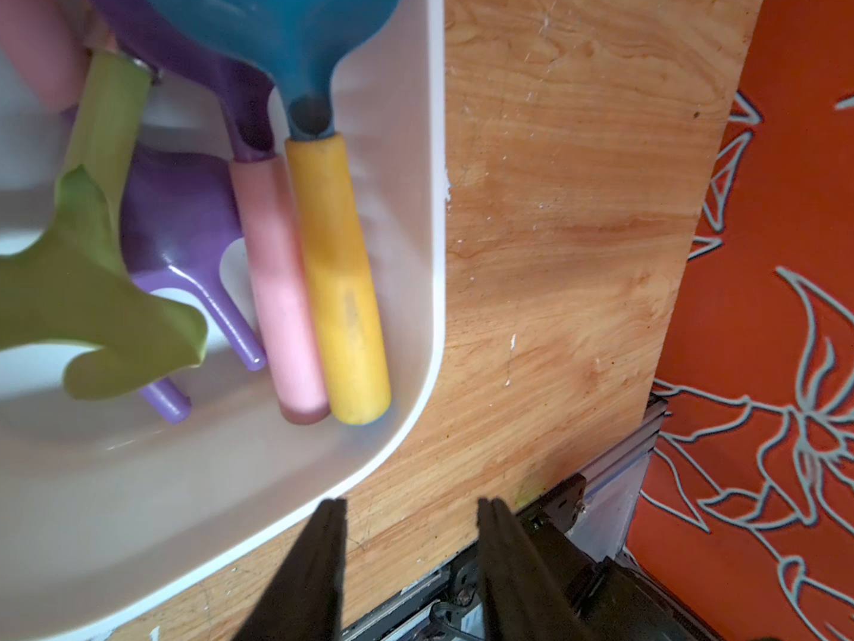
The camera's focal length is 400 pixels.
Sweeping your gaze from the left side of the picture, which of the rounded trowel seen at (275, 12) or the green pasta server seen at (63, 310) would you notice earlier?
the green pasta server
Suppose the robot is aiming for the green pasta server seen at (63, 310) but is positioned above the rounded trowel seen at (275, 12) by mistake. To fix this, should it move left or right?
left
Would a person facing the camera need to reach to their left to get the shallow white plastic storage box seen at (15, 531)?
no
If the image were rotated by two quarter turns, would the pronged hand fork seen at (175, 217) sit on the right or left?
right
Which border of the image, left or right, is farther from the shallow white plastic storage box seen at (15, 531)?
right
